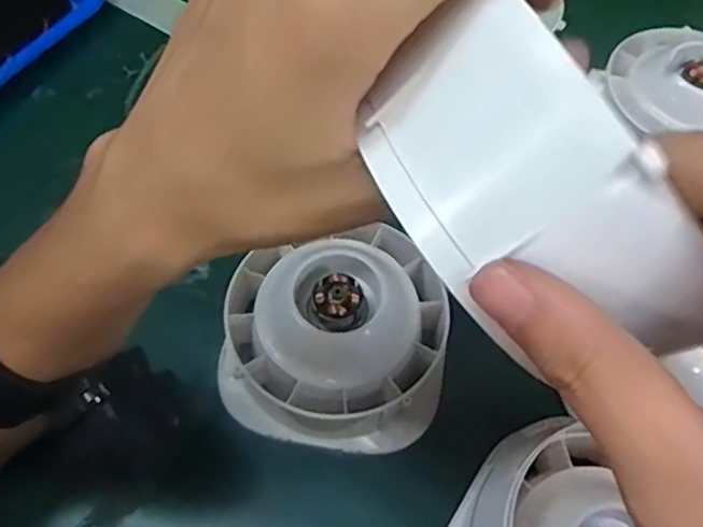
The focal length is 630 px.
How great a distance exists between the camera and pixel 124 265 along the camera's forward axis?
18.8 cm

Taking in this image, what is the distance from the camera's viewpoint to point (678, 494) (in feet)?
0.38

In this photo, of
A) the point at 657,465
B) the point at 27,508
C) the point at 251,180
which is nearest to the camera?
the point at 657,465

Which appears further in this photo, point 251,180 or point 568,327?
point 251,180

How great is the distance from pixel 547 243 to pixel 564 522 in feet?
0.72

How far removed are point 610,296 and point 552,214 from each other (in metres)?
0.02

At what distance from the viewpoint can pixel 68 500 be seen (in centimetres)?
34.6

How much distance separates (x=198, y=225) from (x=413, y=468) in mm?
260

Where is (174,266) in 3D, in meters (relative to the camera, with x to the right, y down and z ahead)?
(-0.051, 0.001, 0.183)

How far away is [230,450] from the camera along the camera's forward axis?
0.37 meters

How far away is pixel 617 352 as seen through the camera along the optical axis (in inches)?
4.78

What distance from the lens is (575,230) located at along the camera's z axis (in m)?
0.13

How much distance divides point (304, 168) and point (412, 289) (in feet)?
0.73

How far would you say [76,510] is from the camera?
1.137ft

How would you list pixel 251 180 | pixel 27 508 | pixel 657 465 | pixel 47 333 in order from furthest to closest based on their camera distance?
pixel 27 508 → pixel 47 333 → pixel 251 180 → pixel 657 465

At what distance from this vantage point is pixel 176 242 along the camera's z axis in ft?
0.57

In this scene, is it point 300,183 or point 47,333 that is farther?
point 47,333

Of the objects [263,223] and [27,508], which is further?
[27,508]

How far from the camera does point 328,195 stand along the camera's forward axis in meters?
0.16

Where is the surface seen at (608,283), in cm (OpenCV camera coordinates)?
(5.5, 0.4, 13.4)

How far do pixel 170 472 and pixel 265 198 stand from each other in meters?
0.26

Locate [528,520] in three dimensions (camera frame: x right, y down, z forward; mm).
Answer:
(88, 128, 311)
